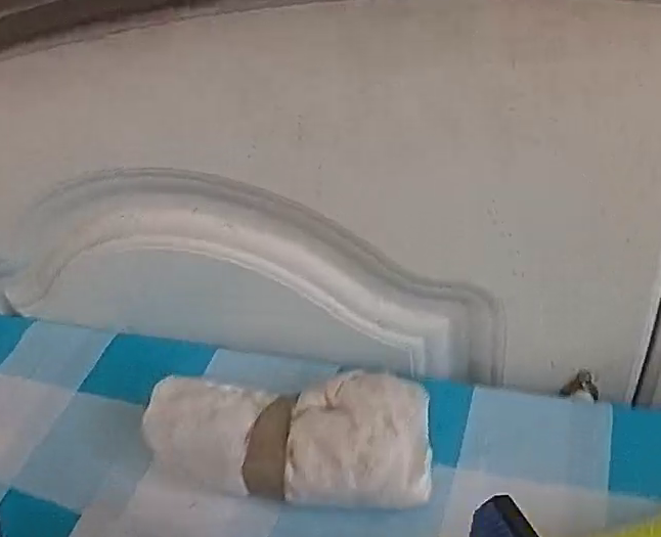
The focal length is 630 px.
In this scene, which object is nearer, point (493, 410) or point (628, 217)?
point (628, 217)

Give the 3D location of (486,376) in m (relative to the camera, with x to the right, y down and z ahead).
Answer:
(0.067, 0.044, 0.259)

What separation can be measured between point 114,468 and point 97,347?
7.9 cm

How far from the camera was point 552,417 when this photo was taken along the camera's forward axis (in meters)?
0.228

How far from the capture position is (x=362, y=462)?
0.625 ft

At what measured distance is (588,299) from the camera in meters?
0.222

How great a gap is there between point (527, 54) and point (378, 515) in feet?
0.515

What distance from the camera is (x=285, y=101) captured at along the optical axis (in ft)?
0.676

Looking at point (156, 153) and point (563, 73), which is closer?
point (563, 73)

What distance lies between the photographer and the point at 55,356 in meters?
0.289

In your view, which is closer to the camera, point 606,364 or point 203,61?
point 203,61

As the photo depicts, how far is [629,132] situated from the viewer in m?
0.180

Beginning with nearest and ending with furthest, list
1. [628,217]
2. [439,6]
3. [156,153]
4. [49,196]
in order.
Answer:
[439,6] → [628,217] → [156,153] → [49,196]

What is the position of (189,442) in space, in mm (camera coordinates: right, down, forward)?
(-47, 58, 203)

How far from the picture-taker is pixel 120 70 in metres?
0.212

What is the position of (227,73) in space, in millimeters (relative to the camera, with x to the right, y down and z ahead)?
(-33, -67, 204)

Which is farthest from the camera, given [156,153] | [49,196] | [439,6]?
[49,196]

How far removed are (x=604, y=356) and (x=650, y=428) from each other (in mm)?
35

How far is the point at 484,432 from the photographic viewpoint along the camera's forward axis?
0.228 m

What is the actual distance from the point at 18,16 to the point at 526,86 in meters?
0.172

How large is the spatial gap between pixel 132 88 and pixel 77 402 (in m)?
0.141

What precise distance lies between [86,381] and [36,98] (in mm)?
131

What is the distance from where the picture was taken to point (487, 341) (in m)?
0.248
